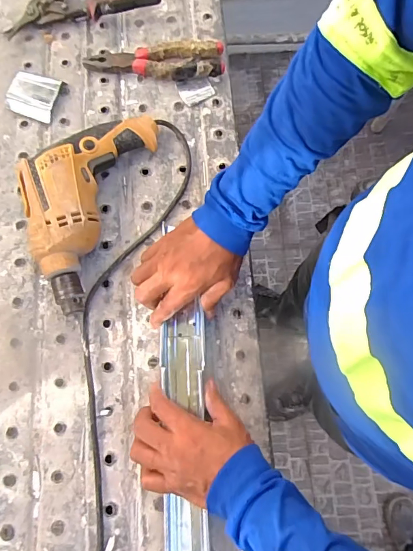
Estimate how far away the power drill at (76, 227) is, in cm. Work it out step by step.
Edge pixels: (153, 119), (63, 312)
True size across the line of sight: about 26.0 cm
Apparent size = sqrt((153 - 63)^2 + (312 - 119)^2) = 213 px
Focal length: about 420 px
Depth = focal length * true size / apparent size = 420 * 26.0 / 213 = 51.3 cm
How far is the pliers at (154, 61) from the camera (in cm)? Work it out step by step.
Edge pixels: (83, 64), (223, 48)
True size across the line of sight: about 19.9 cm
Apparent size = sqrt((223 - 83)^2 + (64 - 48)^2) = 141 px
Depth = focal length * true size / apparent size = 420 * 19.9 / 141 = 59.3 cm
